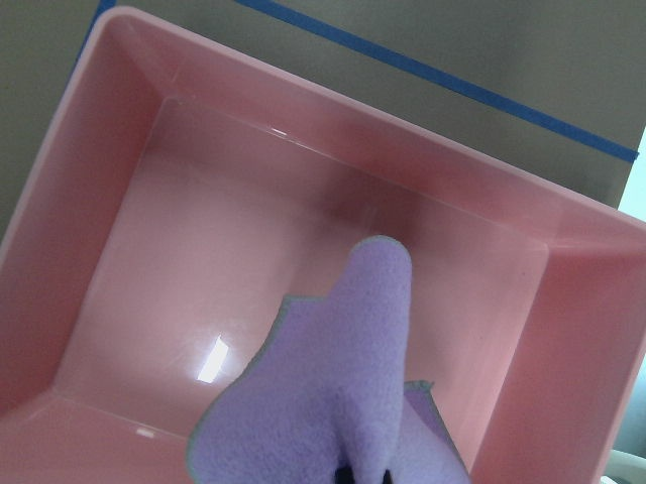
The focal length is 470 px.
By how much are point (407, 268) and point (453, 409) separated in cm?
25.6

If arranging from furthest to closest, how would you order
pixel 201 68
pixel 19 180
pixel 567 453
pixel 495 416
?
pixel 495 416, pixel 19 180, pixel 567 453, pixel 201 68

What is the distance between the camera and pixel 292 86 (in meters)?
0.233

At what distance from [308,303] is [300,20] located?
0.862ft

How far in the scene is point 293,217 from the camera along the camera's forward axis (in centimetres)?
33.5

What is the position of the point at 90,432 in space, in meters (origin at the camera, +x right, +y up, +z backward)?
(-0.156, -0.128, -0.311)

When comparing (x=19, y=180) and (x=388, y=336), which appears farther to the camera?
(x=19, y=180)

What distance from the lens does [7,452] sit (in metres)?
0.279

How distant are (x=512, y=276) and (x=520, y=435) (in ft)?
0.369

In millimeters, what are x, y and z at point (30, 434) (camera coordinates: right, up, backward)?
(-187, -123, -295)

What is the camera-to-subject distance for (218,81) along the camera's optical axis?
269mm

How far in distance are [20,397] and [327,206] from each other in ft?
0.769

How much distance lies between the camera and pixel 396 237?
34.3cm

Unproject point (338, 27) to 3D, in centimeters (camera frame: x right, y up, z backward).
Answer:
(1.0, 15.5, -34.0)

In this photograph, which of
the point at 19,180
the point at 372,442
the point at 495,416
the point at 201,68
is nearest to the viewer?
the point at 372,442

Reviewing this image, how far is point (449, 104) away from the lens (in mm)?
349

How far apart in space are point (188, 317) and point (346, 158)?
0.158 m

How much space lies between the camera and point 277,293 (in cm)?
33.4

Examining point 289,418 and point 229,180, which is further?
point 229,180

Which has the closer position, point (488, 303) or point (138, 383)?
point (138, 383)

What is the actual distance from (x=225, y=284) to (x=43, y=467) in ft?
0.505

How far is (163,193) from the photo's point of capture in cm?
32.5

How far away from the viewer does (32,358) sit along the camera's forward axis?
28.7 cm
